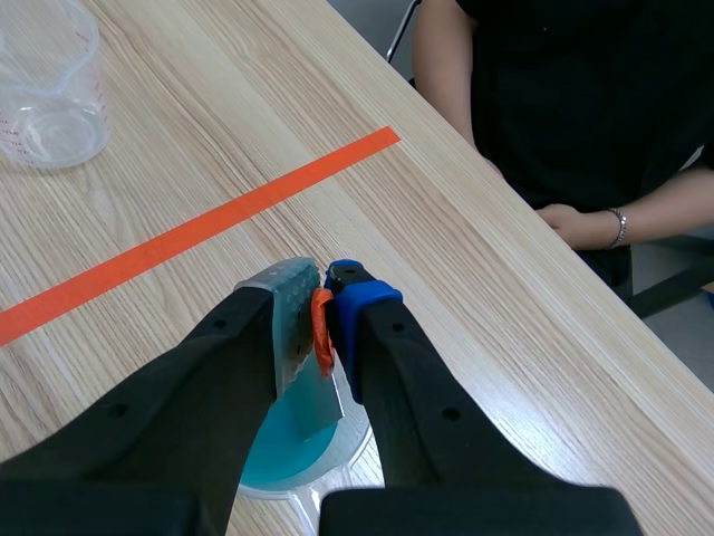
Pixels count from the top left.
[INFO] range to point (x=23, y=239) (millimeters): 287
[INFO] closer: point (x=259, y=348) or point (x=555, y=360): point (x=259, y=348)
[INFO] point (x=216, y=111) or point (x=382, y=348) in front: point (x=382, y=348)
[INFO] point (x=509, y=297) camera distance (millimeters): 369
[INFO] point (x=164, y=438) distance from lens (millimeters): 64
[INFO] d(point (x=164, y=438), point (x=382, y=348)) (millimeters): 40
